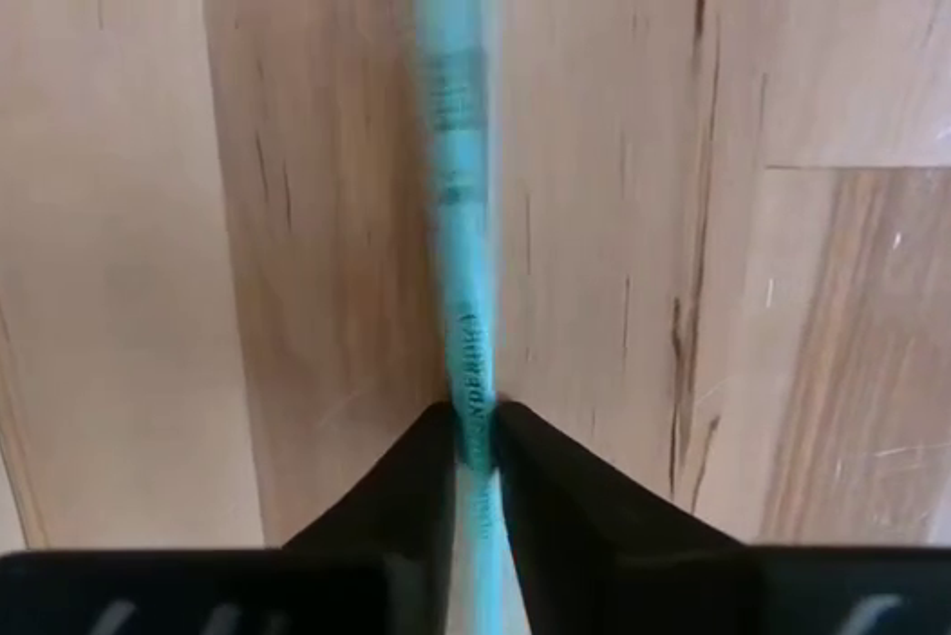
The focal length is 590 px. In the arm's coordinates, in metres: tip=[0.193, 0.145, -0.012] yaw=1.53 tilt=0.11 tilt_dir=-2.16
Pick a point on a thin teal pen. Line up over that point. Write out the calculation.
Thin teal pen: pixel (458, 272)
Spot straight below the gripper: (484, 414)
Offset right in the picture ≈ -0.006 m
Offset up in the picture ≈ 0.029 m
Picture right, in the arm's axes = (cos(yaw), sin(yaw)) = (cos(1.53), sin(1.53)) = (0.041, 0.999)
Picture up, in the arm's axes = (-sin(yaw), cos(yaw)) = (-0.999, 0.041)
Move = offset right × picture right + offset up × picture up = -0.006 × (0.041, 0.999) + 0.029 × (-0.999, 0.041) = (-0.029, -0.005) m
New position = tip + move = (0.193, 0.145) + (-0.029, -0.005) = (0.164, 0.140) m
Length of the move = √((-0.029)² + (-0.005)²) = 0.029 m
Lined up before the move (within 0.02 m)? 0.029 ≥ 0.02, so no
